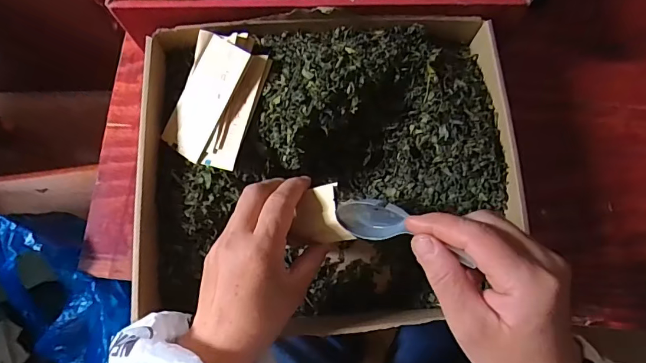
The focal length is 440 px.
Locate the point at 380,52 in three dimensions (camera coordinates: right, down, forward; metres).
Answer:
(0.051, -0.115, 0.390)

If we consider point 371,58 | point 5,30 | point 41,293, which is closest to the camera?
point 371,58

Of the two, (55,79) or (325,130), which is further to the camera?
(55,79)

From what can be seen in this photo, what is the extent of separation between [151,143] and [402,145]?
228mm

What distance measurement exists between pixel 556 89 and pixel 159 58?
0.414 meters

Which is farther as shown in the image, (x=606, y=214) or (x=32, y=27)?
(x=32, y=27)

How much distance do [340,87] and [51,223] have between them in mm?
392

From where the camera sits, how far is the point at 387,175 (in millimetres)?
434

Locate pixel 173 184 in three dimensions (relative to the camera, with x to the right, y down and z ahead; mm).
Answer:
(-138, 2, 403)

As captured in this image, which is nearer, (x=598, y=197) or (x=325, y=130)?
(x=325, y=130)

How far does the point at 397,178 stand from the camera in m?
0.429

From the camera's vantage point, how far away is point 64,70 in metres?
1.137

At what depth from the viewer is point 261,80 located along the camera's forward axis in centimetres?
39.6

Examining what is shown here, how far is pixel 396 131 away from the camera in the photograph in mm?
411

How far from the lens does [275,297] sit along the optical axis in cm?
31.9

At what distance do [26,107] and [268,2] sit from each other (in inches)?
41.56

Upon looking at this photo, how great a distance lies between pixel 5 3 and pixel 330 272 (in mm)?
970

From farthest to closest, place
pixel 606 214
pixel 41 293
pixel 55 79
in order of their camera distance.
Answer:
pixel 55 79 > pixel 41 293 > pixel 606 214

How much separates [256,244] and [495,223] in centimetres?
15.6

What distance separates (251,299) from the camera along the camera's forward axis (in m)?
0.303

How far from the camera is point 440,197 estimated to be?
0.407 m

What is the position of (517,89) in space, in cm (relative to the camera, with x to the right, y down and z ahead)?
(22.5, -10.7, 50.3)

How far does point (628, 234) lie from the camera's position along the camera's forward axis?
17.01 inches
